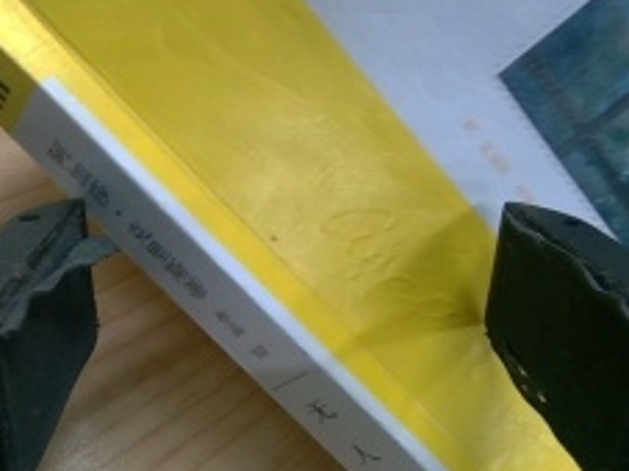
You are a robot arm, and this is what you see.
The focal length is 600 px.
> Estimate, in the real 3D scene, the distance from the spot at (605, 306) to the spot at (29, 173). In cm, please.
About 12.4 cm.
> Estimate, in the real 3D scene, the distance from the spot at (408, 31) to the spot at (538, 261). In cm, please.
About 4.1 cm.
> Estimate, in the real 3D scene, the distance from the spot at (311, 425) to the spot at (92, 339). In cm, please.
About 3.8 cm.
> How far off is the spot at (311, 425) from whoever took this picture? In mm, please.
About 99 mm.
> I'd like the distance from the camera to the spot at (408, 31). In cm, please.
About 9.9 cm.
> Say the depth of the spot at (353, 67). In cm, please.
About 9.8 cm.
